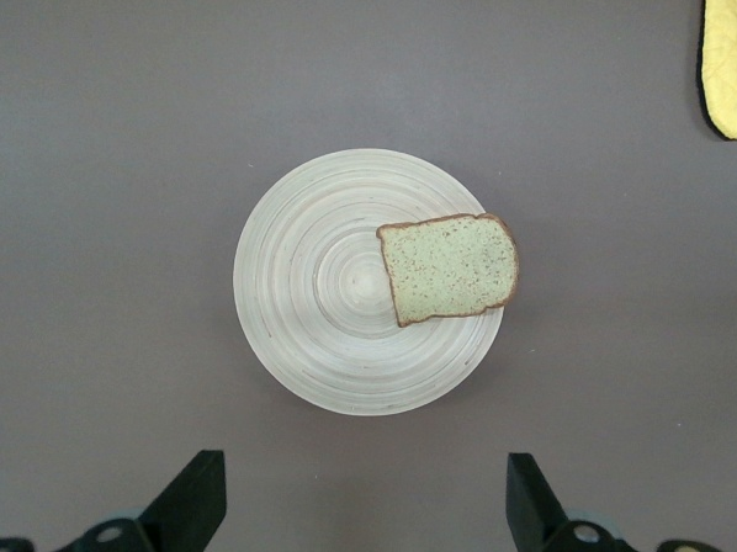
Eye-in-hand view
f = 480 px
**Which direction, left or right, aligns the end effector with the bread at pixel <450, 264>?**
right

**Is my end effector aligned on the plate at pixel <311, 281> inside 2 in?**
no

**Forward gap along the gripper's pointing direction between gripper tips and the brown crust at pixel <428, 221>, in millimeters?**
356 mm

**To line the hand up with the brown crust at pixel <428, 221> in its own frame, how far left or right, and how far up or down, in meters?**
0.042 m right / 0.096 m up

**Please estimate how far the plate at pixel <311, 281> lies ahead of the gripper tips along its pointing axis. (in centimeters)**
38.8 cm

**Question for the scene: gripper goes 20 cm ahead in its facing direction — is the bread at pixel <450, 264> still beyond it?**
yes

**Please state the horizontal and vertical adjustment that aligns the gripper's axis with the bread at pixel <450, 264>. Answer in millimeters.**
65 mm right / 50 mm up

